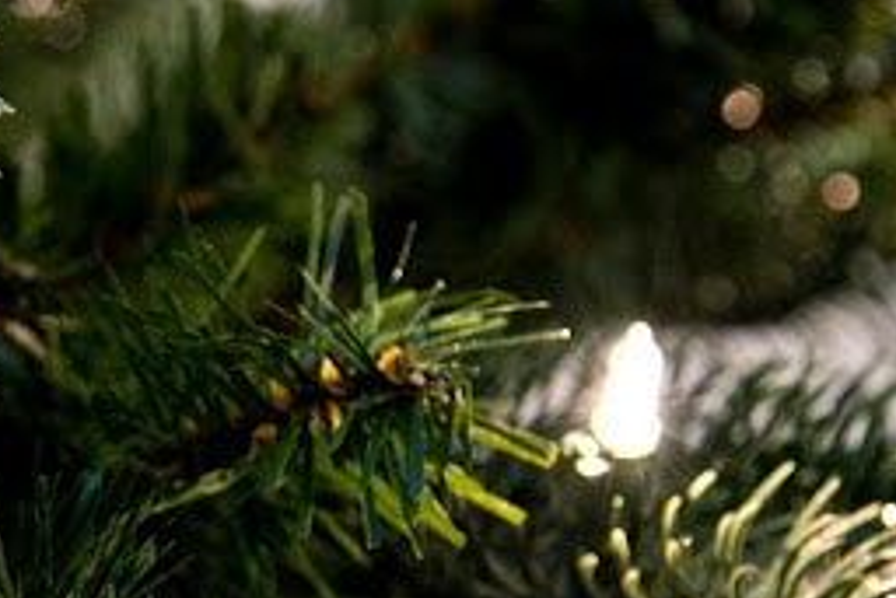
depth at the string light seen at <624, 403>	37.6 cm
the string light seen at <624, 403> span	1.7 cm
